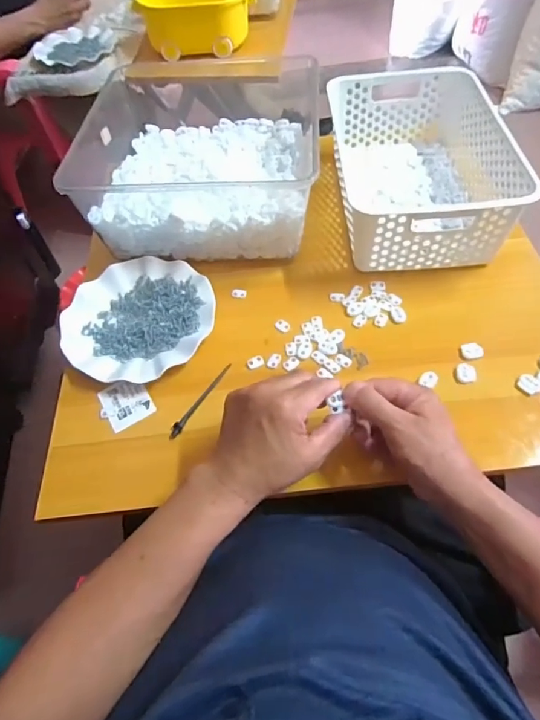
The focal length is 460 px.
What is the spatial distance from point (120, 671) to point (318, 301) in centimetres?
41.2

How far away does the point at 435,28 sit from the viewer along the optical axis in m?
1.84

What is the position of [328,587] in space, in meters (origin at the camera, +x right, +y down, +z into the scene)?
(0.040, 0.158, 0.333)

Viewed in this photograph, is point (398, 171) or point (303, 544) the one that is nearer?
point (303, 544)

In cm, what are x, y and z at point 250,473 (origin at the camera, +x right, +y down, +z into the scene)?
(-1.6, 8.9, 37.3)

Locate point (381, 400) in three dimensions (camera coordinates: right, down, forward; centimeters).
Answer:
(9.6, 3.4, 40.6)

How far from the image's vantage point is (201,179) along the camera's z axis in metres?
0.62

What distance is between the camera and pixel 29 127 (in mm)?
1216

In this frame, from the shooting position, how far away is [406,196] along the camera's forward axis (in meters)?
0.65

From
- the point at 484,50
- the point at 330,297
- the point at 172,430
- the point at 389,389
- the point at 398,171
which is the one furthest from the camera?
the point at 484,50

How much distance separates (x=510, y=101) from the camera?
5.388 feet

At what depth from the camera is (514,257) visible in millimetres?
582

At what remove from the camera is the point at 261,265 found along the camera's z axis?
619 mm

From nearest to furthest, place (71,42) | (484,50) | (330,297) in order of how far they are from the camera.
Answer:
1. (330,297)
2. (71,42)
3. (484,50)

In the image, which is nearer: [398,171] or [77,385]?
[77,385]

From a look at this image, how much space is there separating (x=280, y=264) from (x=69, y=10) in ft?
3.29

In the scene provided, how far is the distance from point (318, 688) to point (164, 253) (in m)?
0.49

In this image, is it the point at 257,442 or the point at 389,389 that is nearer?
the point at 257,442

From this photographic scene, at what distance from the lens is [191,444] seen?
48.0 centimetres

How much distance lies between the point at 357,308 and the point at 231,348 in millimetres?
159

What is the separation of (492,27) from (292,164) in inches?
60.01

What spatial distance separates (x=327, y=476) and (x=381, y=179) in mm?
453
